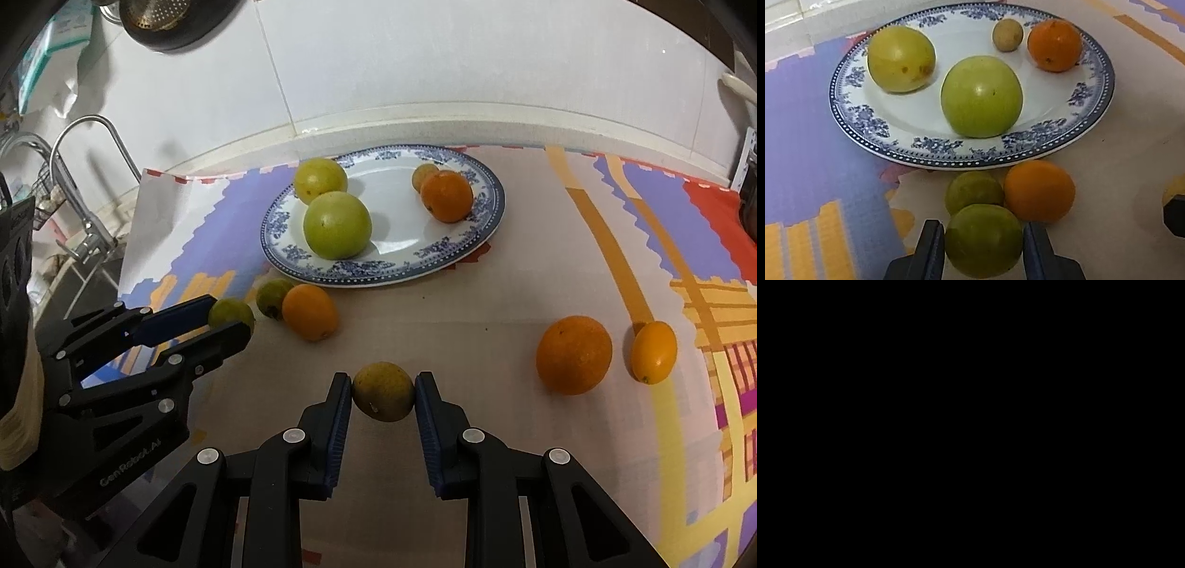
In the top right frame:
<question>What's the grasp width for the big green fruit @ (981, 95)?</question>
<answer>The big green fruit @ (981, 95) is approximately 0.048 m in width.</answer>
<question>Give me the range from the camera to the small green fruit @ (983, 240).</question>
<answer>The distance between the lens and the small green fruit @ (983, 240) is 0.115 m.</answer>
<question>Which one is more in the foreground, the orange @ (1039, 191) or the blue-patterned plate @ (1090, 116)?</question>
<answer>Weighing the orange @ (1039, 191) against the blue-patterned plate @ (1090, 116) for camera distance, the nearer is the orange.</answer>
